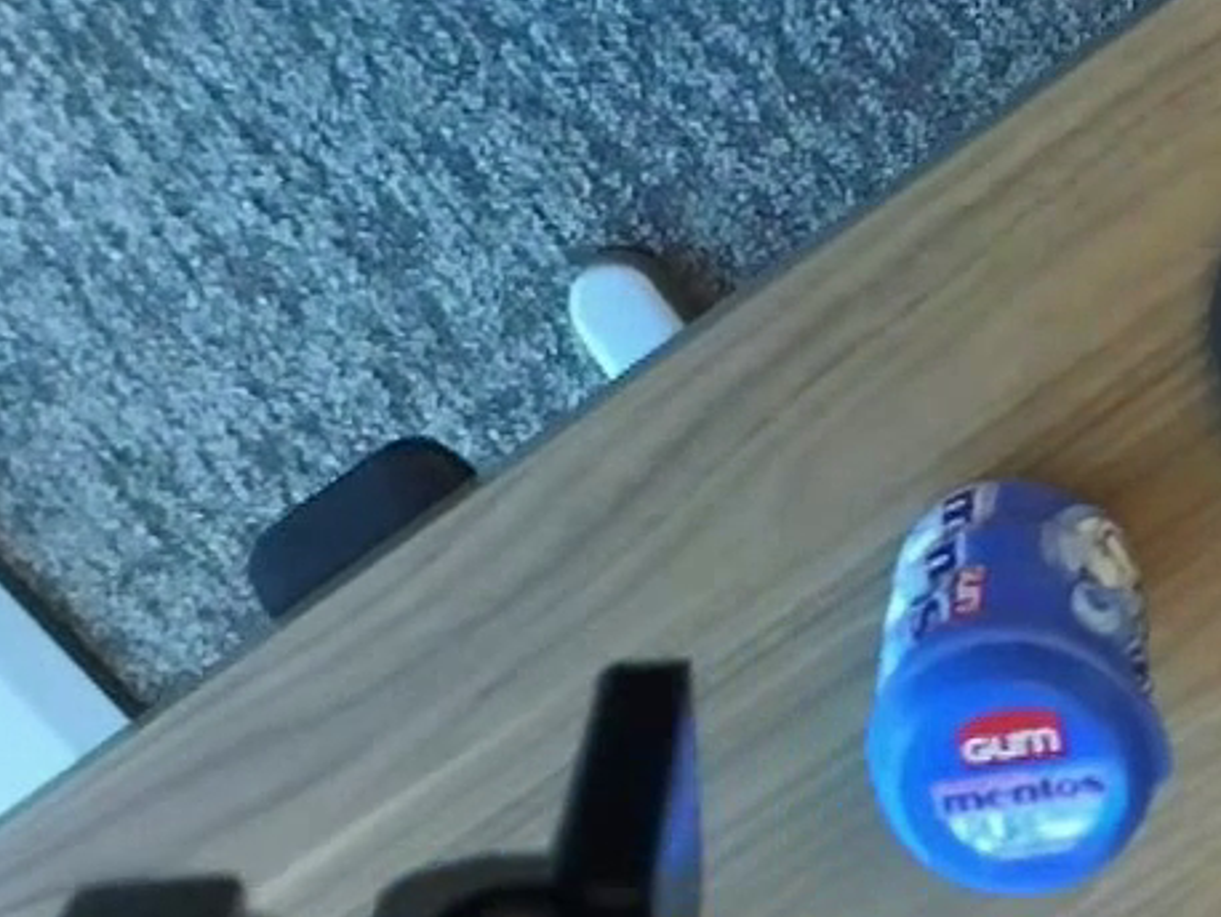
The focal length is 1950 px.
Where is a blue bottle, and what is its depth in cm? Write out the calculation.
Position in the image: (1009, 742)
Edges: (872, 712), (1145, 663)
Span in the image = √((1145 - 872)² + (712 - 663)²) = 277 px
True span ≈ 5.3 cm
Distance = focal length × true span / span in the image = 1950 × 5.3 / 277 = 37.3 cm
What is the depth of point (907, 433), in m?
0.450
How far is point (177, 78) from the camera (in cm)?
119.2
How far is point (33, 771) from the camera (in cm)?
138.0
